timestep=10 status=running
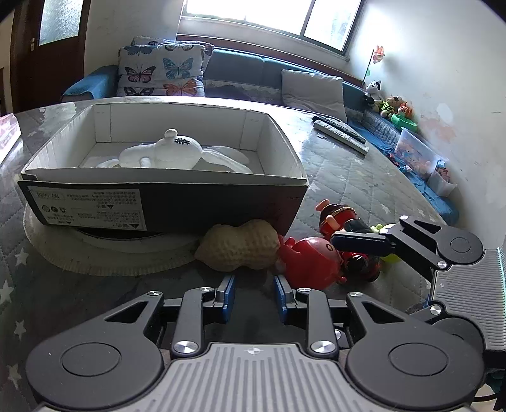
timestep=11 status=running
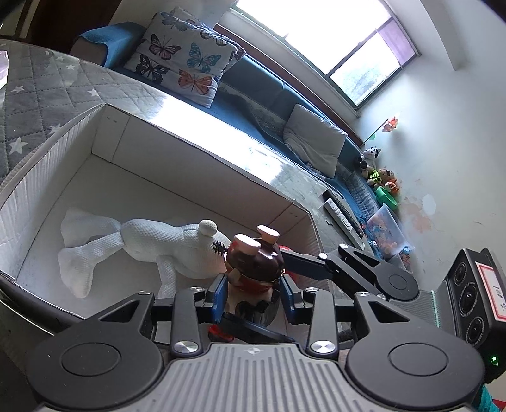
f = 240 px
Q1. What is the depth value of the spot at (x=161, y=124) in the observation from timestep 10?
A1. The depth of the spot at (x=161, y=124) in the observation from timestep 10 is 0.311 m.

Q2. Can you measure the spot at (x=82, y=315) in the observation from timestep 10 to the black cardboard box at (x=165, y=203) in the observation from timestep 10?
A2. The real-world distance between the spot at (x=82, y=315) in the observation from timestep 10 and the black cardboard box at (x=165, y=203) in the observation from timestep 10 is approximately 0.119 m.

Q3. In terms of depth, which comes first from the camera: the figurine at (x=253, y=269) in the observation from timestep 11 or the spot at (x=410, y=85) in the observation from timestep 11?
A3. Of the figurine at (x=253, y=269) in the observation from timestep 11 and the spot at (x=410, y=85) in the observation from timestep 11, nearest the camera position is the figurine at (x=253, y=269) in the observation from timestep 11.

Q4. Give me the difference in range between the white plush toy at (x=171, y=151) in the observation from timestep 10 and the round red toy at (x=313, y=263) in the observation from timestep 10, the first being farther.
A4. The additional distance from the camera to the white plush toy at (x=171, y=151) in the observation from timestep 10, beyond the round red toy at (x=313, y=263) in the observation from timestep 10, is 0.061 m.

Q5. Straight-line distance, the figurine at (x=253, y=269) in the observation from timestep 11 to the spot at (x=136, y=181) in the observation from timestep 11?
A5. distance from the figurine at (x=253, y=269) in the observation from timestep 11 to the spot at (x=136, y=181) in the observation from timestep 11 is roughly 0.175 m

